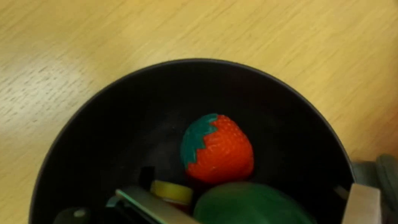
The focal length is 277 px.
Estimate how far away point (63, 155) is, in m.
0.148
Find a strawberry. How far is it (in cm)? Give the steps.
Location: (221, 151)
Opposite edges: (180, 155), (249, 142)
Size in the image = √((249 - 180)² + (155 - 142)²) = 70 px
True size ≈ 4.7 cm
Depth = focal length · true size / size in the image = 277 · 4.7 / 70 = 18.6 cm
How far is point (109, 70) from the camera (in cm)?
20.3
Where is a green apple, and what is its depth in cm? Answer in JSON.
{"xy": [256, 209], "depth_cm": 14.3}
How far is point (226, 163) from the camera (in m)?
0.175
